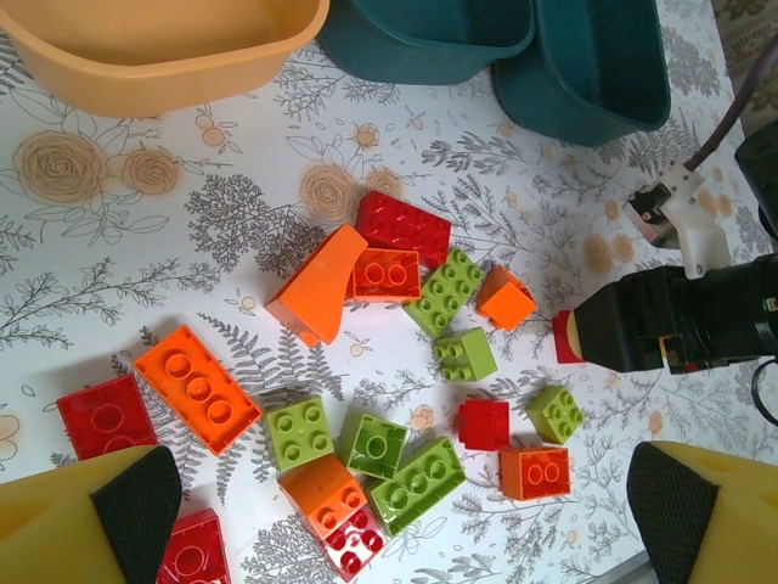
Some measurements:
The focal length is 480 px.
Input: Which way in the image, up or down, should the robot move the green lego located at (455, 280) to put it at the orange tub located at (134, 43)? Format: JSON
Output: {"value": "up"}
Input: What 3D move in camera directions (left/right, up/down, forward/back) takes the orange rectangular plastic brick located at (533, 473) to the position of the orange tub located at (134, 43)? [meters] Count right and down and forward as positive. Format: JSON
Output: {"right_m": -0.245, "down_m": -0.268, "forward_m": -0.065}
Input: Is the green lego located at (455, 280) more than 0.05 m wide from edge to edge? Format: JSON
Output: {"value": false}
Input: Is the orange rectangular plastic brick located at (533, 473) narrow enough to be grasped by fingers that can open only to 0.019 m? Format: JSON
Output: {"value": false}
